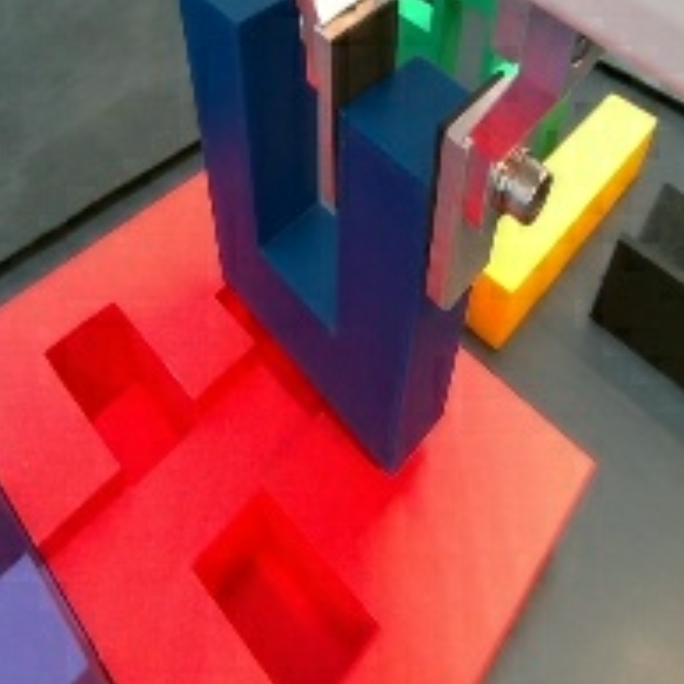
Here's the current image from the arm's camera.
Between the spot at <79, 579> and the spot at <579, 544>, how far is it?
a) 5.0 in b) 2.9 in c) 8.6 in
c) 8.6 in
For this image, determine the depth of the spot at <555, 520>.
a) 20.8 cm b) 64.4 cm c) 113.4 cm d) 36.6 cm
a) 20.8 cm
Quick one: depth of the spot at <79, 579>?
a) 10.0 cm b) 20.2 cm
b) 20.2 cm
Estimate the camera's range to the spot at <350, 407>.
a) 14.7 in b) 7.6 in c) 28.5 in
b) 7.6 in
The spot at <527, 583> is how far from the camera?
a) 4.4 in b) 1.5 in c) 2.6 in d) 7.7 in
d) 7.7 in
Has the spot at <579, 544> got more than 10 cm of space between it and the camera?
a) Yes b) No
a) Yes
